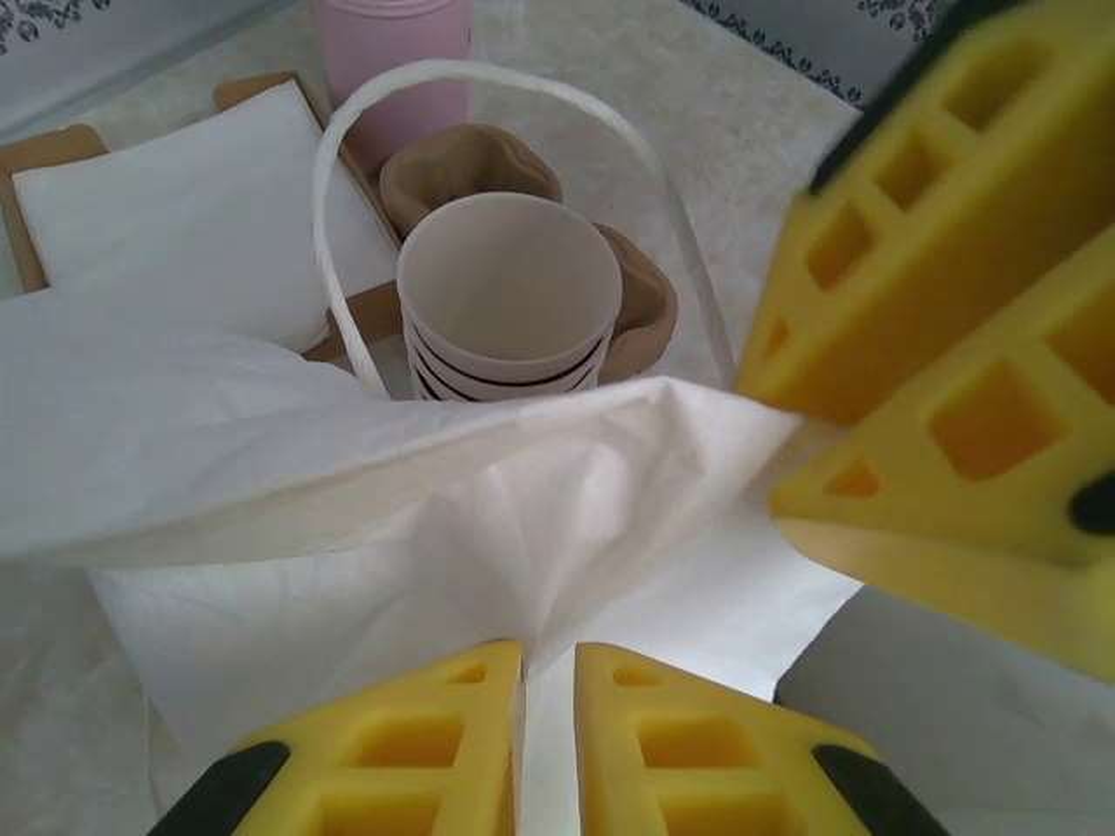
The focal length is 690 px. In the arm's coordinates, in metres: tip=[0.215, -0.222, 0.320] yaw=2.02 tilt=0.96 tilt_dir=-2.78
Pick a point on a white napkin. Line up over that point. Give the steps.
White napkin: pixel (523, 523)
Going straight down, the gripper lands at: (474, 761)
Error right in the image: about -0.004 m
Error up in the image: about 0.024 m
Image right, in the arm's axes = (cos(yaw), sin(yaw)) = (cos(2.02), sin(2.02)) = (-0.434, 0.901)
Image up, in the arm's axes = (-sin(yaw), cos(yaw)) = (-0.901, -0.434)
Move = error right * image right + error up * image up = -0.004 * (-0.434, 0.901) + 0.024 * (-0.901, -0.434) = (-0.020, -0.014) m
Goal = tip + move = (0.215, -0.222) + (-0.020, -0.014) = (0.195, -0.236) m
Distance to move = sqrt((-0.020)^2 + (-0.014)^2) = 0.024 m
Already lined up (within 0.02 m)? 0.024 >= 0.02, so no
